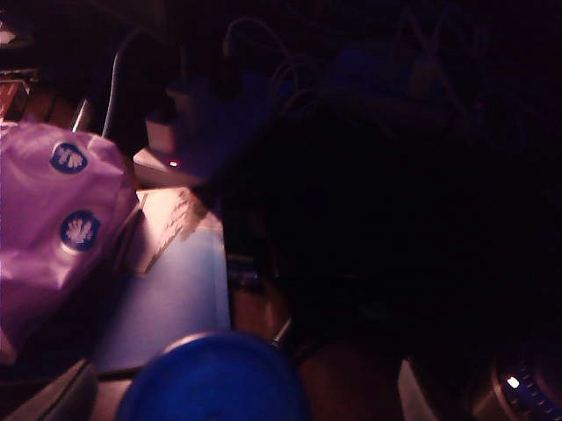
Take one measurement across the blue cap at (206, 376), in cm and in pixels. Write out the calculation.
Actual size ≈ 3.6 cm
Edge pixels: (137, 376), (297, 376)
Size in pixels = 297 − 137 = 160 px
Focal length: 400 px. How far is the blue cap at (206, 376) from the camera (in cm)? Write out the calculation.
Depth = focal length × actual size ÷ size in pixels = 400 × 3.6 ÷ 160 = 9.0 cm
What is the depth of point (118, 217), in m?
0.269
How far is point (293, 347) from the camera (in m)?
0.255
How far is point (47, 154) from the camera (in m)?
0.247
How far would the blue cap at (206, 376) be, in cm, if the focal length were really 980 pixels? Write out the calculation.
Depth = focal length × actual size ÷ size in pixels = 980 × 3.6 ÷ 160 = 22.1 cm
